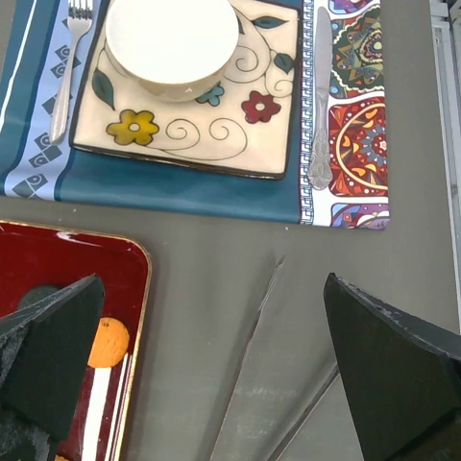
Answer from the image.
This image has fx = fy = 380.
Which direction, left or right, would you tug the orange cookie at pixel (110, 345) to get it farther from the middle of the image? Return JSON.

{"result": "left"}

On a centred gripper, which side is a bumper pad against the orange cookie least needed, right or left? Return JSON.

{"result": "right"}

